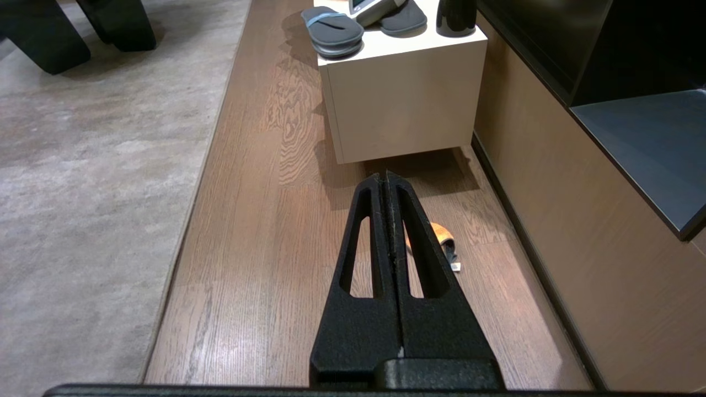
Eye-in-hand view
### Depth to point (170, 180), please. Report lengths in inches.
47 inches.

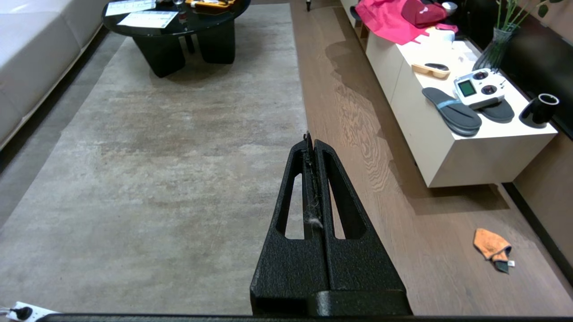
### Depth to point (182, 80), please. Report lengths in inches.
79 inches.

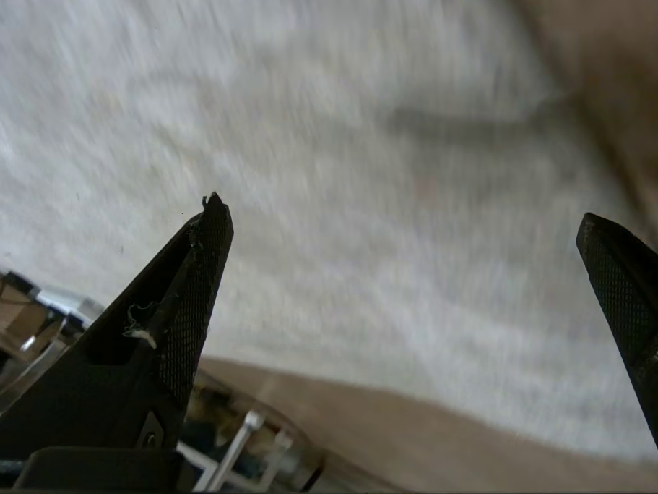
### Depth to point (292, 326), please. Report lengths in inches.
15 inches.

